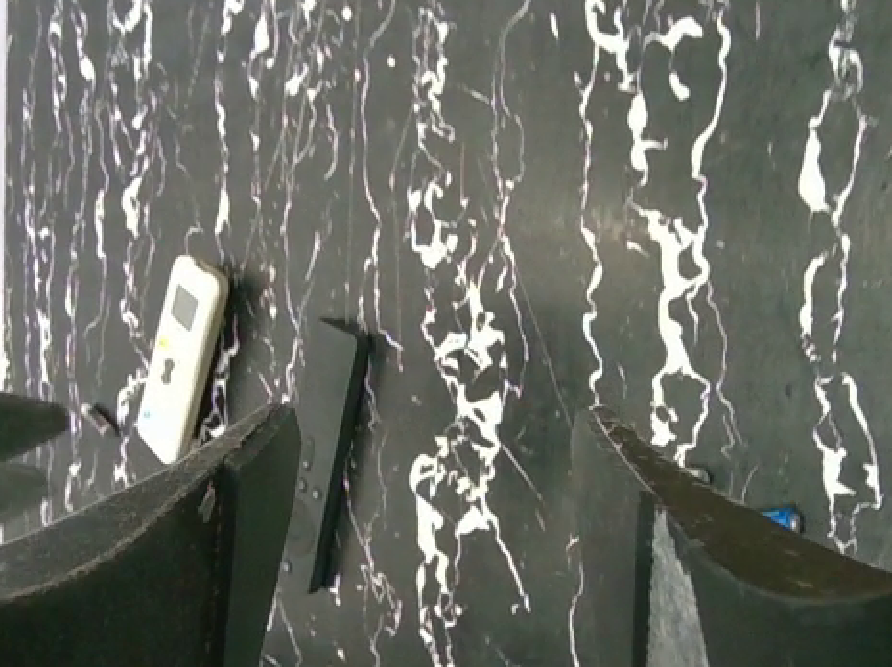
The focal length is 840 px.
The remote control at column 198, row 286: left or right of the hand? left
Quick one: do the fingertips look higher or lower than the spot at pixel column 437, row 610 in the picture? Higher
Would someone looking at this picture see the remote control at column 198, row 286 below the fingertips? No
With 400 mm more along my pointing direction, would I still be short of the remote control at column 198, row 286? No
